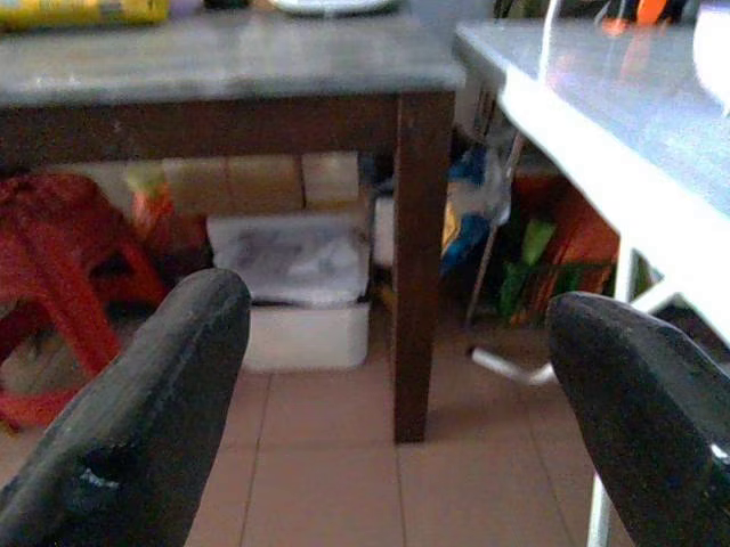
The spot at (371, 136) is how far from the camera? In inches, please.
Approximately 20.6 in.
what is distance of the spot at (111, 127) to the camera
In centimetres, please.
Somewhere near 49.9 cm.
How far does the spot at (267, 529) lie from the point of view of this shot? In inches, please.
31.4 in or so.
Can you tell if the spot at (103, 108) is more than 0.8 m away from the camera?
No.
